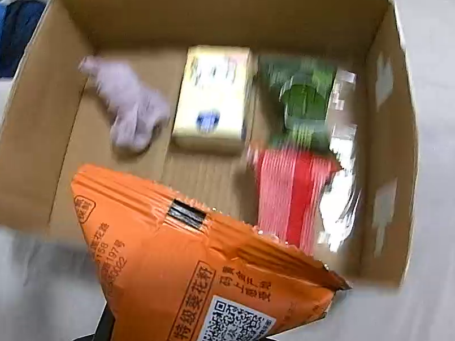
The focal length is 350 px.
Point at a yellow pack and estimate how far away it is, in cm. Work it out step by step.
Location: (213, 102)
Endpoints: (178, 96), (247, 102)
Apparent span = √((247 − 178)² + (102 − 96)²) = 69 px
Actual span ≈ 6.4 cm
Distance from the camera = focal length × actual span ÷ apparent span = 350 × 6.4 ÷ 69 = 32.5 cm
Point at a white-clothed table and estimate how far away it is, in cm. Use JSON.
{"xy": [454, 232], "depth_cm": 27.4}
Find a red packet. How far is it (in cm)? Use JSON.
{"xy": [289, 197], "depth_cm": 27.0}
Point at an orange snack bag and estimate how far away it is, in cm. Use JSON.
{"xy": [194, 289], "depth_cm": 7.6}
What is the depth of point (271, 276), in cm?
7.8
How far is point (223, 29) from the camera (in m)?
0.325
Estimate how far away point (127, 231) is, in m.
0.080
